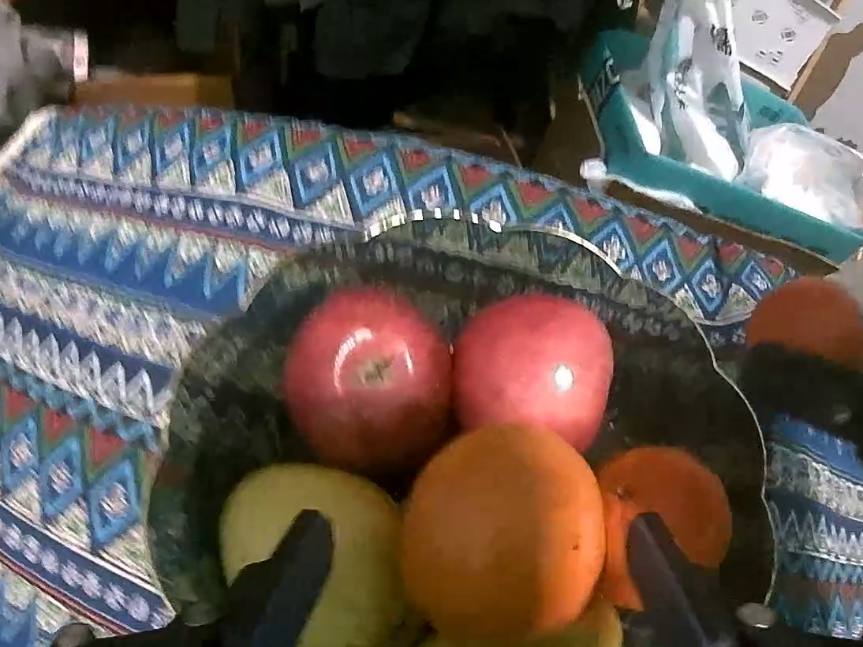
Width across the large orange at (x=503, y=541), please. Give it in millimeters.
roughly 54mm

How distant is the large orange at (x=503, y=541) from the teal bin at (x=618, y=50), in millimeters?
approx 568mm

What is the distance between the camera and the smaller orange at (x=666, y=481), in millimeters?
The depth is 169mm.

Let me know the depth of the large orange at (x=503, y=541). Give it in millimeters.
113mm from the camera.

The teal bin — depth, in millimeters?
Approximately 448mm.

